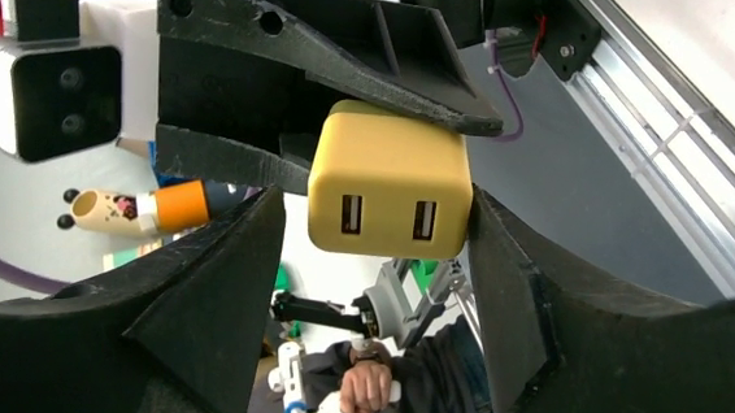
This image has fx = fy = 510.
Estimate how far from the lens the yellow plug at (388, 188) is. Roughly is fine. about 12cm
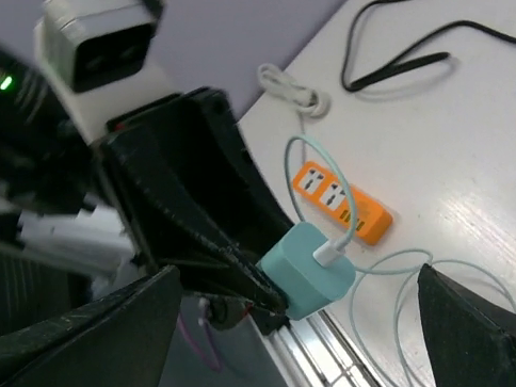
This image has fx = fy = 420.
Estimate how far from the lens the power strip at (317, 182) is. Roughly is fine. about 59cm
